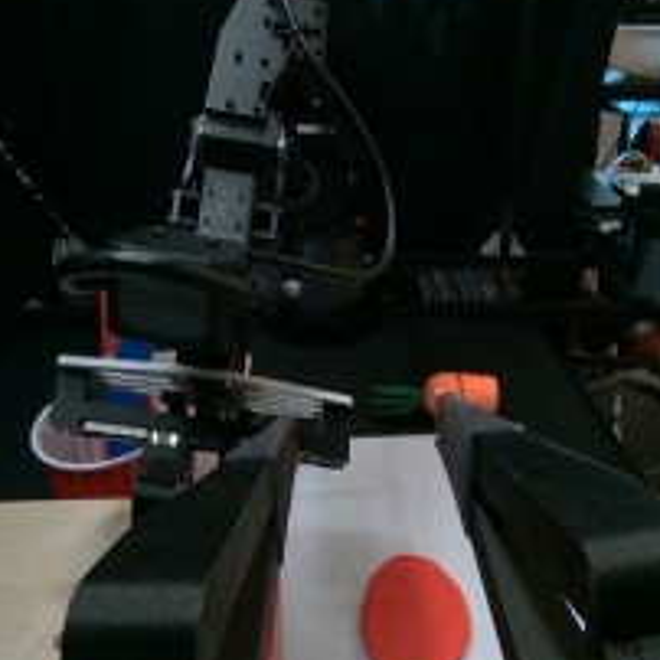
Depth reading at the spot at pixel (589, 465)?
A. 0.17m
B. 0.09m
B
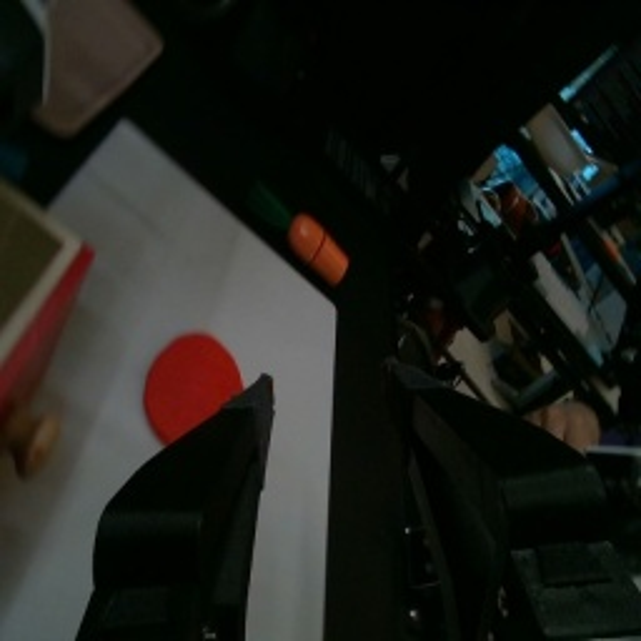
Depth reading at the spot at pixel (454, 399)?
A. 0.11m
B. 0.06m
A
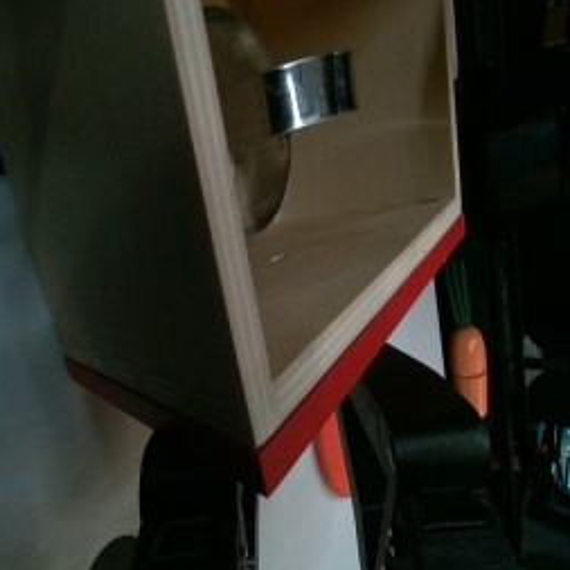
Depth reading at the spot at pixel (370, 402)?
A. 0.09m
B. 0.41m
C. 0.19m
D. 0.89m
A
